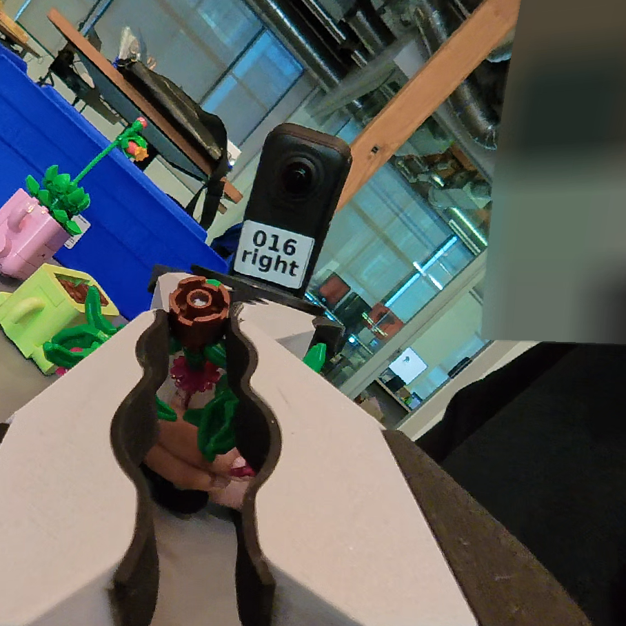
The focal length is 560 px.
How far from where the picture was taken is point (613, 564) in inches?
10.07

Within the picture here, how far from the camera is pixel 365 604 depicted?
66 millimetres

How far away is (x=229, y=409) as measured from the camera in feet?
0.46

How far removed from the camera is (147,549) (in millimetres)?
68

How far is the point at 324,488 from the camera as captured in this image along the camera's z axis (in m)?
0.08

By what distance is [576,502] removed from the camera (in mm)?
285

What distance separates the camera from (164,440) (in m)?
0.26

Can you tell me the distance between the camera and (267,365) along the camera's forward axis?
111 mm
